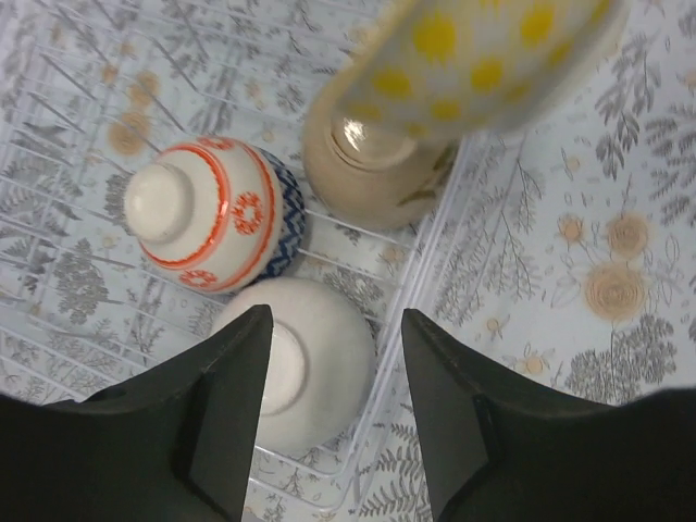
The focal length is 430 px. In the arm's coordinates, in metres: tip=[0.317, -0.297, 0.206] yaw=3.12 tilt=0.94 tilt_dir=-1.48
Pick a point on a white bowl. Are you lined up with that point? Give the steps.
White bowl: at (320, 374)
Spot straight below the gripper: (374, 300)
Offset right in the image ≈ -0.024 m
Offset up in the image ≈ -0.040 m
Image right, in the arm's axes = (cos(yaw), sin(yaw)) = (cos(3.12), sin(3.12)) = (-1.000, 0.022)
Image up, in the arm's axes = (-sin(yaw), cos(yaw)) = (-0.022, -1.000)
Move = offset right × image right + offset up × image up = -0.024 × (-1.000, 0.022) + (-0.040) × (-0.022, -1.000) = (0.025, 0.039) m
Goal = tip + move = (0.317, -0.297) + (0.025, 0.039) = (0.342, -0.258) m
Length of the move = √(0.025² + 0.039²) = 0.046 m
Lined up (within 0.02 m)? 0.046 ≥ 0.02, so no
